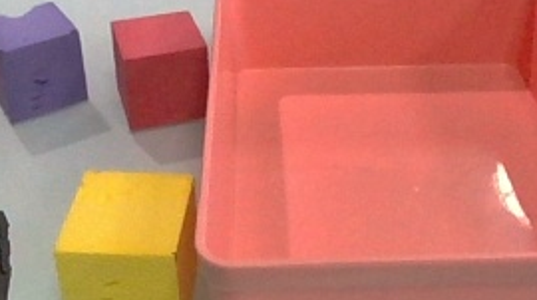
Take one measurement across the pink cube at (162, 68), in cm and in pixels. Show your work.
Real size ≈ 7.8 cm
Endpoints: (155, 17), (170, 123)
Size in pixels = sqrt((170 - 155)^2 + (123 - 17)^2) = 107 px
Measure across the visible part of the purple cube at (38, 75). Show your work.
Real size ≈ 7.2 cm
Endpoints: (23, 17), (48, 111)
Size in pixels = sqrt((48 - 23)^2 + (111 - 17)^2) = 97 px
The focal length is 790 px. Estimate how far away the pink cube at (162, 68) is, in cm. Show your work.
Depth = focal length * real size / size in pixels = 790 * 7.8 / 107 = 57.6 cm
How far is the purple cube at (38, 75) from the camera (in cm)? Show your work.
Depth = focal length * real size / size in pixels = 790 * 7.2 / 97 = 58.6 cm
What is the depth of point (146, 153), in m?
0.55
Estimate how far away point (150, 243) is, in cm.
38.1
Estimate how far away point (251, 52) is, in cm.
63.6
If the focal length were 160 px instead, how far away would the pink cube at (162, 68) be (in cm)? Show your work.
Depth = focal length * real size / size in pixels = 160 * 7.8 / 107 = 11.7 cm
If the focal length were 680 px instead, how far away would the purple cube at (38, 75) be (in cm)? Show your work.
Depth = focal length * real size / size in pixels = 680 * 7.2 / 97 = 50.5 cm
